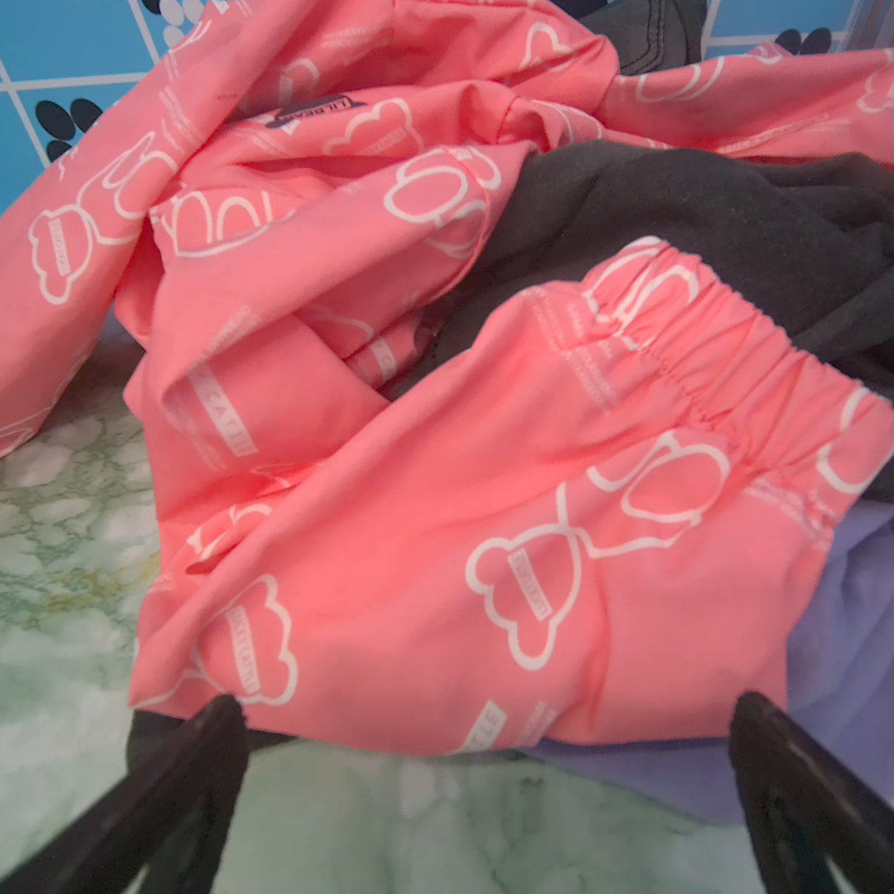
Input: Should the camera swing right or left to bring the purple cloth seen at (x=891, y=658) toward the centre of the view?
Output: right
Input: To centre the purple cloth seen at (x=891, y=658) by extending the frame, which side should I extend, right or left?
Output: right
